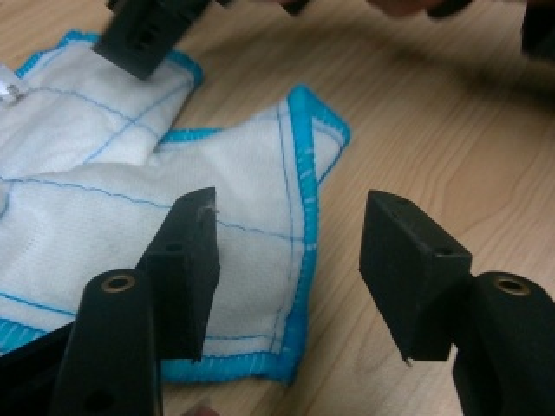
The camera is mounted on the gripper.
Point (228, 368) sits 4.6 inches from the camera.
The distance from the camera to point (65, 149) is 5.8 inches.
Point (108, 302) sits 2.4 inches from the camera.
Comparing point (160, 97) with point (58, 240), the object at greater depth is point (160, 97).
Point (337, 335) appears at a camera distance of 4.8 inches.
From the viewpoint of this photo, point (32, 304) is 4.3 inches away.
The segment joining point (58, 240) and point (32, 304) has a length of 1.0 inches.
